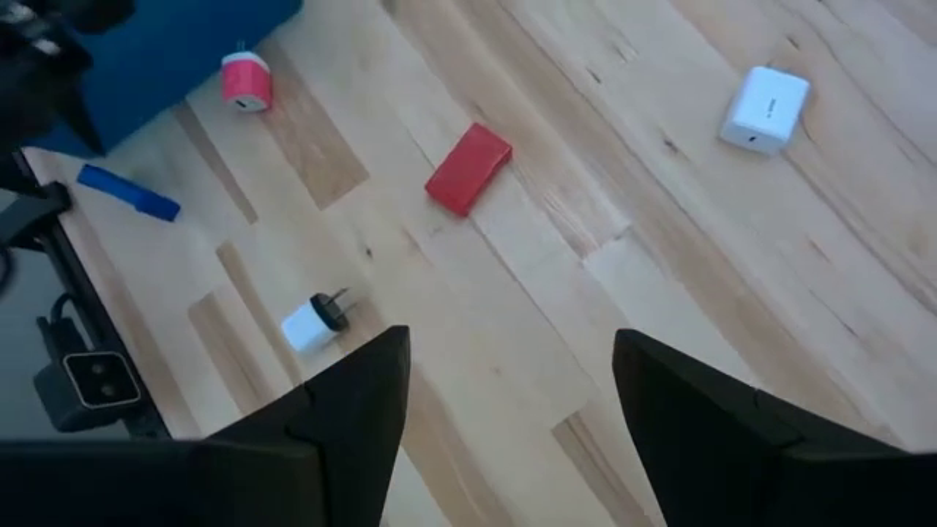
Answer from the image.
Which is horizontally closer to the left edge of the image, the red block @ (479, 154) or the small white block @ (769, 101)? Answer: The red block.
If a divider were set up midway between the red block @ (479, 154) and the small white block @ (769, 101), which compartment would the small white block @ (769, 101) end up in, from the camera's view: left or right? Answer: Right.
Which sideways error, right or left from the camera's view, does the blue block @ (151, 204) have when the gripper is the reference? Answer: Left.
